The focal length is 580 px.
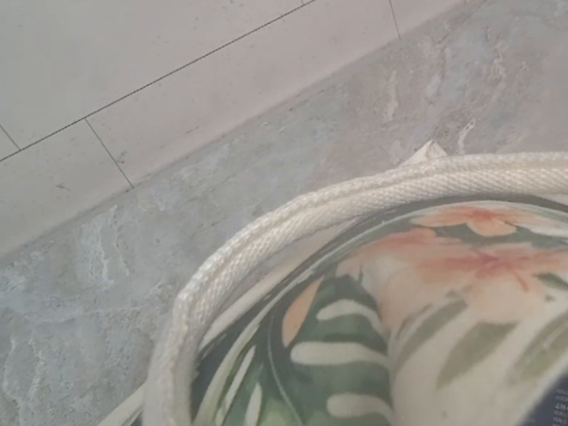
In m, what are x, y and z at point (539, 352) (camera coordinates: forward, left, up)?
(0.080, -0.037, -0.019)

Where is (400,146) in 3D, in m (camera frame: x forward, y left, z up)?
(0.500, -0.104, 0.055)

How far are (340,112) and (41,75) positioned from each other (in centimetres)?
26.2

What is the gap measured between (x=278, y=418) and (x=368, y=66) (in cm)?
51.5

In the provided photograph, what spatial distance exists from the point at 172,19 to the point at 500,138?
1.044 feet

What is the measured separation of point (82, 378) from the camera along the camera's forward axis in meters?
0.480

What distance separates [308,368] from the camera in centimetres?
12.9

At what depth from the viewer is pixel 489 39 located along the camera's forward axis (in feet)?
1.817

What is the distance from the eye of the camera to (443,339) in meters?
0.093

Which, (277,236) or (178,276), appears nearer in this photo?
(277,236)

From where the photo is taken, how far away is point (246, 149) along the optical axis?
58.0 centimetres

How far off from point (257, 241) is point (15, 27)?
42.6 cm

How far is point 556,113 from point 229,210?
29.6 cm

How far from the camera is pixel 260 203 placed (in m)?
0.523

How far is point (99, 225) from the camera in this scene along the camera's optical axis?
59.2 cm

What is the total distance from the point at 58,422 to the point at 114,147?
242 millimetres

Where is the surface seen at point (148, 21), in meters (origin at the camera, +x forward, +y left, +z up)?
(0.547, 0.118, 0.166)

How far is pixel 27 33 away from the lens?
52.4cm

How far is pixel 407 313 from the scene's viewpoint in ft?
0.358
